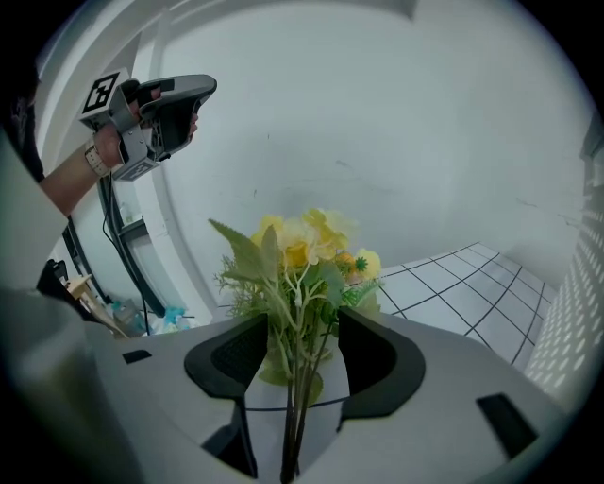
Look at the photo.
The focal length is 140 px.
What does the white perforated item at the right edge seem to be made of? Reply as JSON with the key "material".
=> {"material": "plastic"}
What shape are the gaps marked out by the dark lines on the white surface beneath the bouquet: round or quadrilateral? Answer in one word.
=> Quadrilateral
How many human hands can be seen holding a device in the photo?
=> One human hand can be seen holding a device.
distance camera the point at x=331, y=145
Report lengths in m. No need to be exact. Number only.
=> 0.33
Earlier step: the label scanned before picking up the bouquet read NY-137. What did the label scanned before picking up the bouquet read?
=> It read NY-137.
Is the point at x=199, y=316 nearer to the camera than the flowers at x=302, y=247, or the other way round?
=> flowers at x=302, y=247
So how far away from us is the point at x=330, y=189 in this picture, in m? No need to be exact. Number only.
=> 0.37
